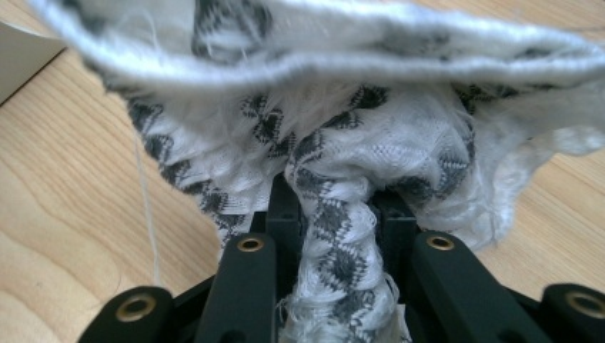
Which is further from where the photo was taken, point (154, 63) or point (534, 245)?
point (534, 245)

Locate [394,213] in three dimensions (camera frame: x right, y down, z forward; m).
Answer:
(0.022, 0.010, 0.072)

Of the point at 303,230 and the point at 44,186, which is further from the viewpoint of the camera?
the point at 44,186

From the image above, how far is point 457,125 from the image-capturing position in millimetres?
76

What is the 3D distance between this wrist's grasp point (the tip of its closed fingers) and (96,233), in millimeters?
86

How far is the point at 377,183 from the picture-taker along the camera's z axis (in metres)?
0.079

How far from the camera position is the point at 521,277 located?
12.1 cm

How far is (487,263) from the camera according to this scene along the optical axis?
11.1 cm

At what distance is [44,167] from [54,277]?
0.150 ft

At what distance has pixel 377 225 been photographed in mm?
75

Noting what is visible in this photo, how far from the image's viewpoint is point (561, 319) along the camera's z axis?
0.054 metres

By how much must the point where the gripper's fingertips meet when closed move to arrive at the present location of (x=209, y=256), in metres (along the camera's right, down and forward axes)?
(-0.043, 0.023, 0.002)

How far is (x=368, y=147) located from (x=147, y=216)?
9.1cm

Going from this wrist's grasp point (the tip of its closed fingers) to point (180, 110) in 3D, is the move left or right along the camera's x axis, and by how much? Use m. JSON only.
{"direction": "left", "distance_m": 0.038}

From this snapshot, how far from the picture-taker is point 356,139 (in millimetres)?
71

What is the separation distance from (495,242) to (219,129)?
0.117 meters

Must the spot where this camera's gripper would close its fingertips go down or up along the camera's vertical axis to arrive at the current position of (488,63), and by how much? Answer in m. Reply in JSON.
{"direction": "up", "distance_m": 0.031}

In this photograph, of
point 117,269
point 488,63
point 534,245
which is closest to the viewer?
point 488,63

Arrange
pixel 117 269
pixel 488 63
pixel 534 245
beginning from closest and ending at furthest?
pixel 488 63, pixel 117 269, pixel 534 245

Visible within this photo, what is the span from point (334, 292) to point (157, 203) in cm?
8.3

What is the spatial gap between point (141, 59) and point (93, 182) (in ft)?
0.258

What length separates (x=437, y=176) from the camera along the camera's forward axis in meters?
0.078

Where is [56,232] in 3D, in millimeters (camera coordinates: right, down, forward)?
(-89, 22, 112)

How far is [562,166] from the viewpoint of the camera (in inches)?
5.87

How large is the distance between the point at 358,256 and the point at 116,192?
0.328ft

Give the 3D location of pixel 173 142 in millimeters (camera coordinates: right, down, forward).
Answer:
(-32, -8, 77)

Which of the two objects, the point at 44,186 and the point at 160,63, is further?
the point at 44,186
